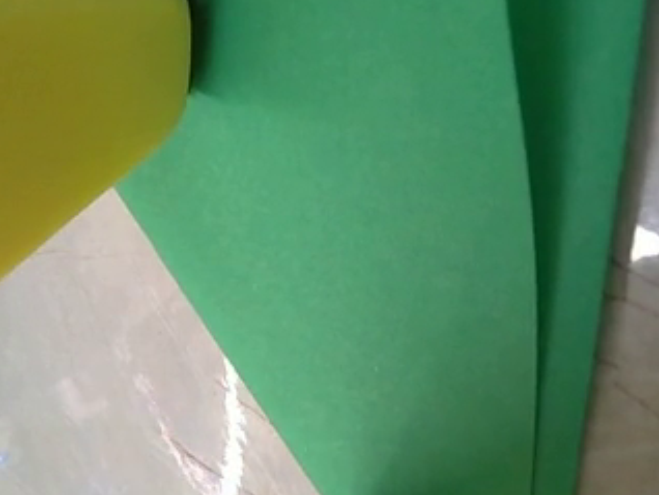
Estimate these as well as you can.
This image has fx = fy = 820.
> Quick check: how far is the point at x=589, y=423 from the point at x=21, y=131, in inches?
2.0in.
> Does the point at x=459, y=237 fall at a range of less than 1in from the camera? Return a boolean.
False
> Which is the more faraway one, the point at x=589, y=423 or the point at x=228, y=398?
The point at x=228, y=398.
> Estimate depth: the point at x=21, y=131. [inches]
2.6in.
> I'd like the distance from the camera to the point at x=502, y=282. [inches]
2.5in.
